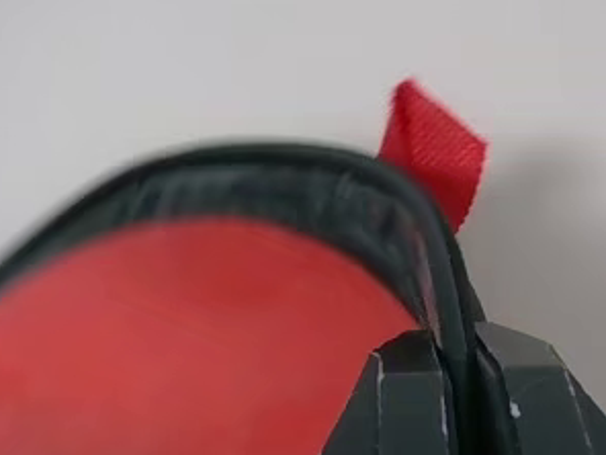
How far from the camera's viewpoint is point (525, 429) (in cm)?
6.9

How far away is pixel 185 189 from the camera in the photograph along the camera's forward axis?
160 mm

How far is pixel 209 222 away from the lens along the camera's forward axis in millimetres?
149

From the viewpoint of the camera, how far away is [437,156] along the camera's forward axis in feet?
0.446

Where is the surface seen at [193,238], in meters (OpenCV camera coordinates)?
(-0.020, 0.002, 0.148)

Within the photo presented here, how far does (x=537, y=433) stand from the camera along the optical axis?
69 millimetres

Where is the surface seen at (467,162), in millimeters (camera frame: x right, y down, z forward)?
(27, -10, 129)

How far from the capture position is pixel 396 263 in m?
0.121

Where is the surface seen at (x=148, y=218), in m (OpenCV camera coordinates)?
(-0.030, -0.002, 0.161)

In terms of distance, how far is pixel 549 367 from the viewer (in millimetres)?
77

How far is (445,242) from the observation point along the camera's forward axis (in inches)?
4.09

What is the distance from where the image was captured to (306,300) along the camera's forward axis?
0.413 feet
